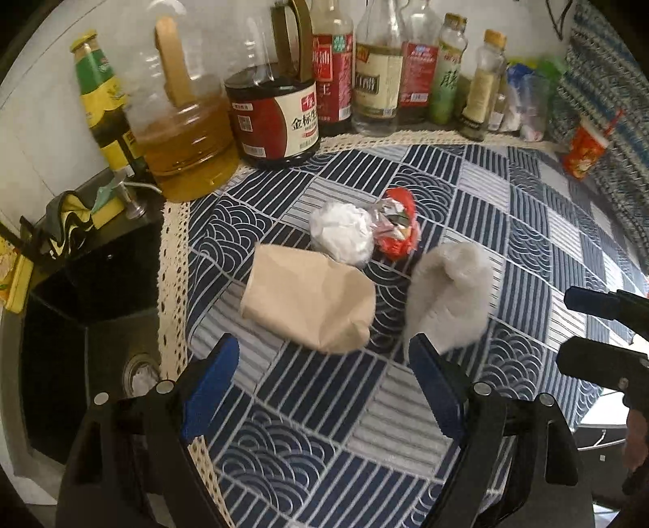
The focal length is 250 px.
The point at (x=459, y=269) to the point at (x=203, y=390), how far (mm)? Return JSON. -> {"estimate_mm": 159}
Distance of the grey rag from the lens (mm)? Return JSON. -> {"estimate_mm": 148}
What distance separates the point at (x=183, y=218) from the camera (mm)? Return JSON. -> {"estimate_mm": 241}
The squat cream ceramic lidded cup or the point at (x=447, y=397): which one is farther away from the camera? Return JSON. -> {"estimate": null}
